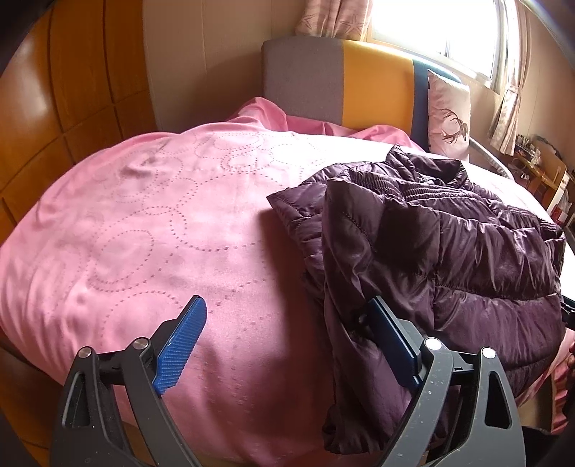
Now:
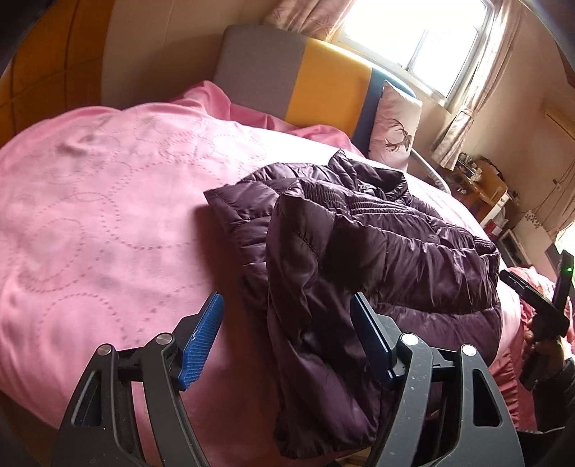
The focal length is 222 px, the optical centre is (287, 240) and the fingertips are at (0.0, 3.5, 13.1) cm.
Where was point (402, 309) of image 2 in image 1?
[462, 294]
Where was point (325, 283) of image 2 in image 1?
[380, 266]
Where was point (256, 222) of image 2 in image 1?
[315, 217]
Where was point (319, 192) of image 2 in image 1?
[369, 180]
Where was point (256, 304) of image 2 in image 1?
[316, 294]
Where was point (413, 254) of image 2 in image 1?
[470, 234]
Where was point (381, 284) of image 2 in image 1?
[438, 267]
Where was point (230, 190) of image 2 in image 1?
[291, 192]
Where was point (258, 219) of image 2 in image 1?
[318, 215]
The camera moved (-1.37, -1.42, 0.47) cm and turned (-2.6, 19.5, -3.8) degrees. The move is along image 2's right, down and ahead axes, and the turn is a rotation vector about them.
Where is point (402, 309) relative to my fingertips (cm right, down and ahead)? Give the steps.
Match in image 1: (462, 294)
Lens distortion: too large to triangulate
Depth by eye ≈ 14.0 cm
Right of the camera ≈ 8.4 cm
Down from the camera ≈ 5.0 cm
From the fingertips = (right, down, depth) - fingertips = (8.4, 5.0, 14.0) - (0.0, 3.5, 13.1) = (8.4, 1.5, 0.9) cm
Between the fingers? no
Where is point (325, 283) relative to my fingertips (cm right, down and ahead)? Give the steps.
Match in image 1: (380, 266)
Lens distortion: too large to triangulate
Depth by eye ≈ 12.7 cm
Right of the camera = (x - centre x) × depth / focal length = (325 - 287) × 12.7 / 222 = 2.2 cm
Down from the camera = (y - centre y) × depth / focal length = (283 - 240) × 12.7 / 222 = 2.5 cm
From the fingertips = (right, down, depth) - fingertips = (2.2, 2.5, 12.7) - (0.0, 3.5, 13.1) = (2.2, -1.0, -0.4) cm
Between the fingers? maybe
